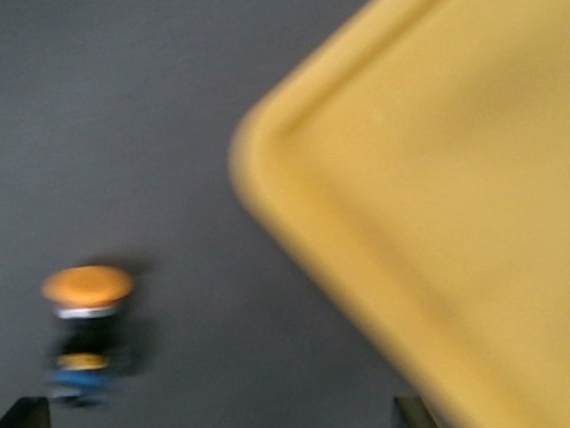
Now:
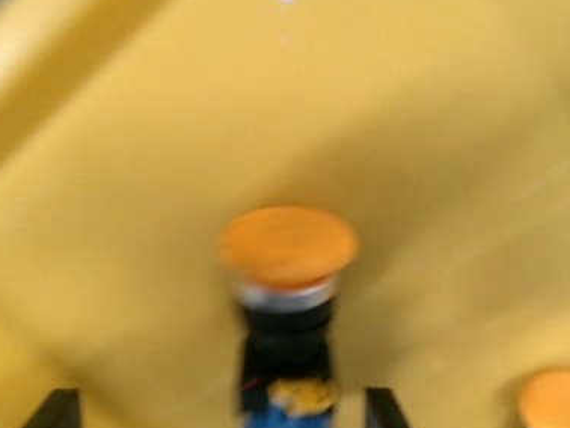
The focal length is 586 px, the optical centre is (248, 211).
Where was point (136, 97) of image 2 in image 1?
[437, 35]
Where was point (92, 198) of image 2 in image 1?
[401, 101]
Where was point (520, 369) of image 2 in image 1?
out of view
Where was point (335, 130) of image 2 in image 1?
[557, 51]
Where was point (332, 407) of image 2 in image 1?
moved
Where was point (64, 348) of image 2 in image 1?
[366, 209]
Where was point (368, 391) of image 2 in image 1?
on the gripper
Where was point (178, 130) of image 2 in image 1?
[461, 55]
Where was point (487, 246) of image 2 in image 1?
out of view
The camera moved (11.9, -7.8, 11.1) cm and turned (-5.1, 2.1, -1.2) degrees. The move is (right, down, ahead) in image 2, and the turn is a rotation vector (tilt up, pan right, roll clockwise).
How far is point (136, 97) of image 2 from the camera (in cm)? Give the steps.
In image 1: (437, 35)
Lens distortion: small
Without the rotation = (437, 35) rotated by (5.1, -2.1, 1.2) degrees = (423, -17)
Disparity in x = 423 - 136 = 287 px
Pixels from centre = 423 - 248 = 175 px
Depth = (focal length * move right - pixels from centre * move ahead) / disparity = (586 * 11.9 - 175 * 11.1) / 287 = (6973.4 - 1942.5) / 287 = 5030.9 / 287 = 17.5 cm
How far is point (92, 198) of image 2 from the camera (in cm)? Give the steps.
In image 1: (401, 101)
Lens distortion: small
Without the rotation = (401, 101) rotated by (5.1, -2.1, 1.2) degrees = (384, 50)
Disparity in x = 384 - 92 = 292 px
Pixels from centre = 384 - 248 = 136 px
Depth = (focal length * move right - pixels from centre * move ahead) / disparity = (586 * 11.9 - 136 * 11.1) / 292 = (6973.4 - 1509.6) / 292 = 5463.8 / 292 = 18.7 cm
